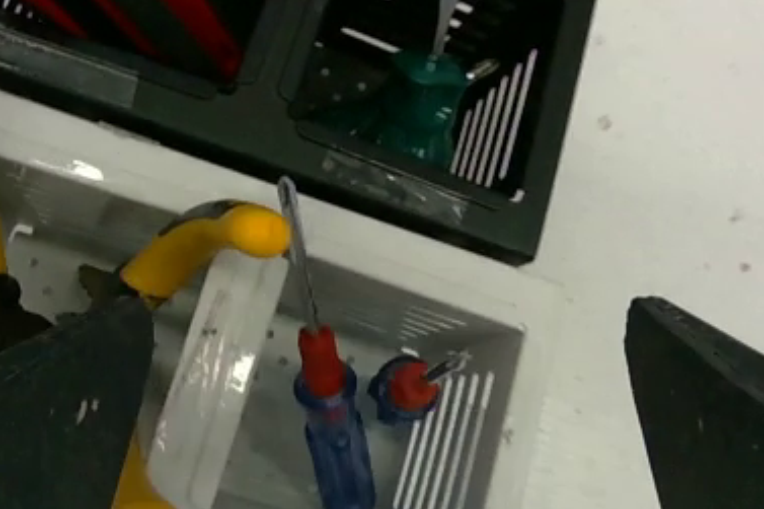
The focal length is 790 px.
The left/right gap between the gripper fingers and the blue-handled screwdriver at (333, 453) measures 21 mm left.
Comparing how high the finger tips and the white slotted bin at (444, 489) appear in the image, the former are higher.
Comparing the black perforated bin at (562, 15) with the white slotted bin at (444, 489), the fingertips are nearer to the white slotted bin.
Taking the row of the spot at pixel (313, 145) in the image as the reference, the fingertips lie below it.
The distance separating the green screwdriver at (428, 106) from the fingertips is 134 mm.
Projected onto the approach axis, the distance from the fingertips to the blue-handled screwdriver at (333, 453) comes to 23 mm.
